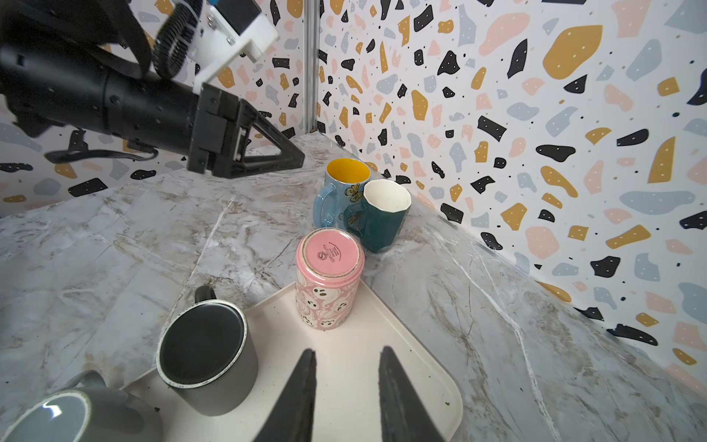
(1) The pink patterned mug at (330, 253) and the black mug at (207, 360): which one is nearer to the camera?
Solution: The black mug
(2) Quick question, how long is the pink patterned mug at (330, 253)?
Solution: 0.133 m
(3) Tell me the width of the pink patterned mug at (330, 253) in the real world.
Solution: 0.075 m
